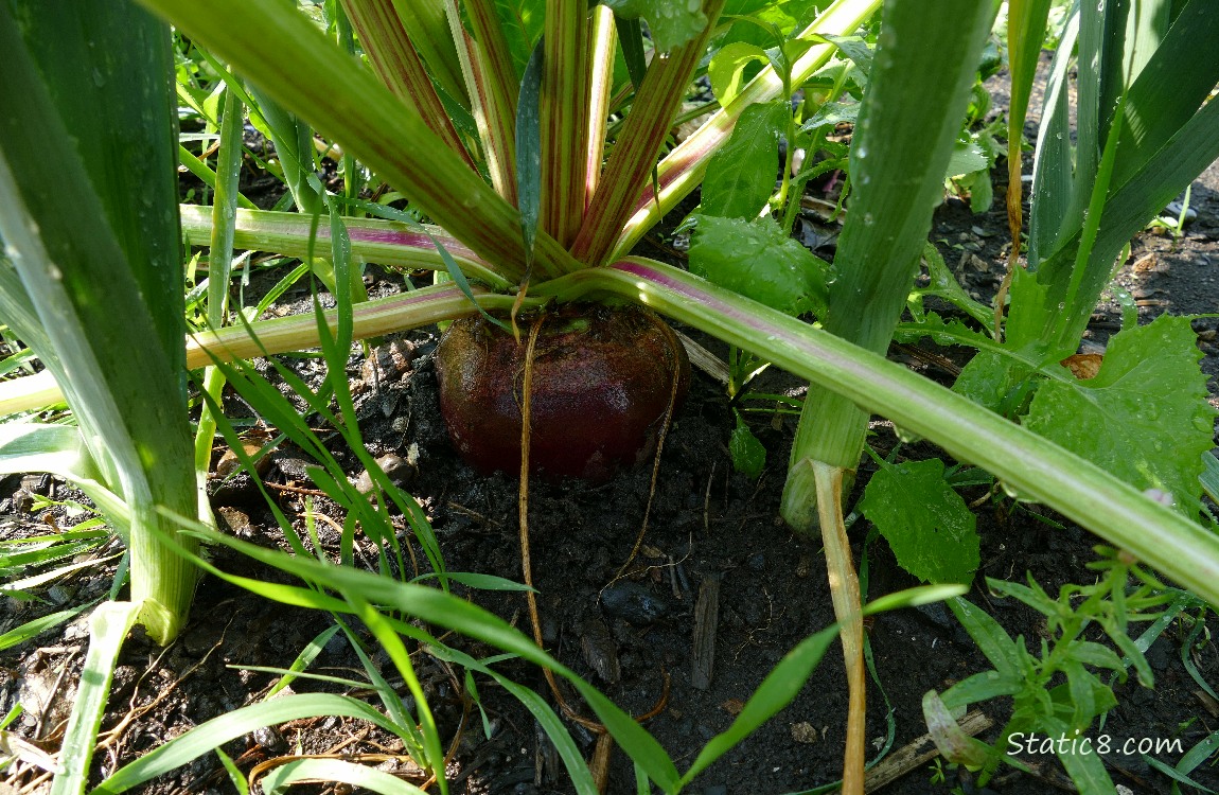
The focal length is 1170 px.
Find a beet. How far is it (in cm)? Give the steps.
Location: (568, 390)
Edges: (441, 403), (688, 375)
Size in the image = √((688 − 441)² + (403 − 375)²) = 249 px
True size ≈ 8.0 cm
Distance = focal length × true size ÷ size in the image = 1170 × 8.0 ÷ 249 = 37.6 cm
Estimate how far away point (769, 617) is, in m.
0.351
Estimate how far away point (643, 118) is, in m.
0.358
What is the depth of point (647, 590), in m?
0.359
